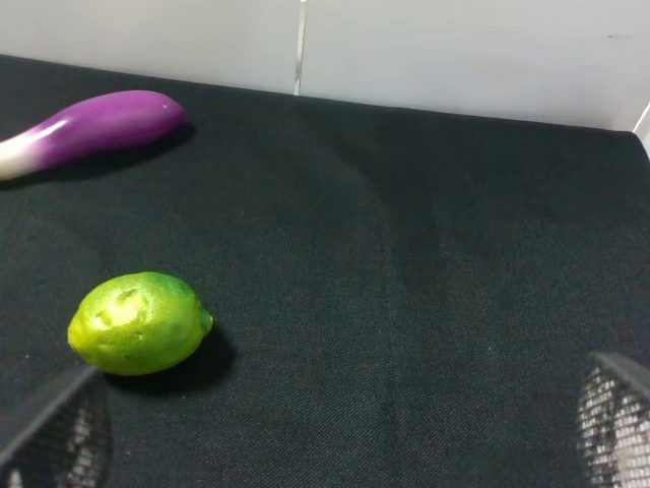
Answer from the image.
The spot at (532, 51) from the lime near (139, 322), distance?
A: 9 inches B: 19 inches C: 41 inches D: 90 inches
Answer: B
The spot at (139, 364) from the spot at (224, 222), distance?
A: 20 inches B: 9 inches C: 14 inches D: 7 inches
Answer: D
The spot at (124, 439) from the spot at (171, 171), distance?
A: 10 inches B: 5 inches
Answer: A
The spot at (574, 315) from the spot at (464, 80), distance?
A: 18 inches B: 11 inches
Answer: B
